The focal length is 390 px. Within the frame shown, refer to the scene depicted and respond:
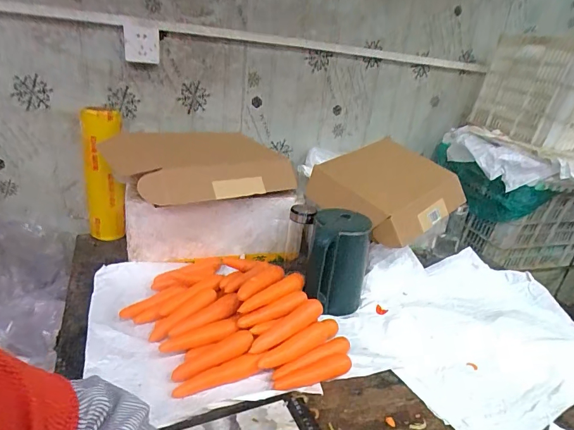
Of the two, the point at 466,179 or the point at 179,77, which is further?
the point at 466,179

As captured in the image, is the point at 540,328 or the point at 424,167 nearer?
the point at 540,328

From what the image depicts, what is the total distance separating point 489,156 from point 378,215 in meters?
0.441

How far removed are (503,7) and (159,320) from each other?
5.163 ft

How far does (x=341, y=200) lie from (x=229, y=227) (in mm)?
318

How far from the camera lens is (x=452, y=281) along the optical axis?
1.056 meters

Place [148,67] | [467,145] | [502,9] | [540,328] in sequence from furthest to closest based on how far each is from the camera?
[502,9] > [467,145] > [148,67] > [540,328]

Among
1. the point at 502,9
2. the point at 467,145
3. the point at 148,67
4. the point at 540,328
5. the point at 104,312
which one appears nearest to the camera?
the point at 104,312

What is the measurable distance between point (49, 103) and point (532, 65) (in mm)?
1406

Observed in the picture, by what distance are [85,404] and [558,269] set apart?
62.83 inches

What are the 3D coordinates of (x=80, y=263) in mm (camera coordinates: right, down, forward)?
(-515, 121, 963)

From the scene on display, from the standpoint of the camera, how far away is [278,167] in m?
1.010

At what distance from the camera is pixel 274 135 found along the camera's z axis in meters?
1.269

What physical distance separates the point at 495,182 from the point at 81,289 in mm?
1196

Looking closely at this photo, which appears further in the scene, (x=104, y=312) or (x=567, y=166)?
(x=567, y=166)

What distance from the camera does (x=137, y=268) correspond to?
0.928m

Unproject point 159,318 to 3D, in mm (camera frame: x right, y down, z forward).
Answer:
(-260, 211, 786)

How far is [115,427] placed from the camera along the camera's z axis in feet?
1.042

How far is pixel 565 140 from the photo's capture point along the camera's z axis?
3.712 feet

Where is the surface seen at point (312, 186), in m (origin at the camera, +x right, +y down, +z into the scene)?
(0.075, -0.083, 1.135)

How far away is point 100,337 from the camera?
0.741 meters

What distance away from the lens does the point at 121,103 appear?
40.51 inches

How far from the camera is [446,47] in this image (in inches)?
54.52
